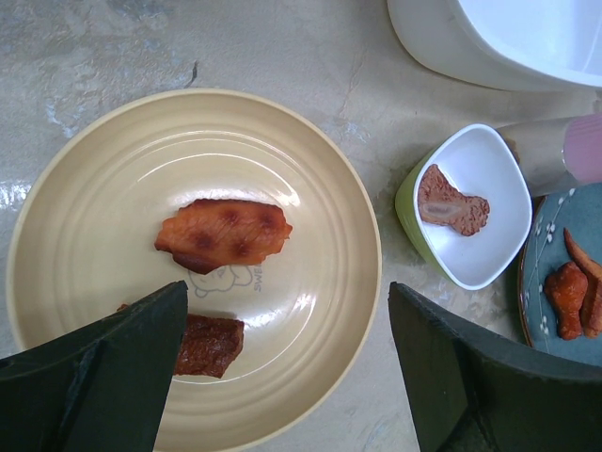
Input: Would moving the gripper 0.3 m in its pointing direction leave it still before the small bowl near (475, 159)? True or false?
Output: False
Input: whats the distance gripper tips -> the tan plate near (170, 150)
Report lengths in m. No need to be exact.
Output: Distance is 0.12 m.
Input: Checking alignment with the small bowl: does the arm go left or right?
Output: Hmm, right.
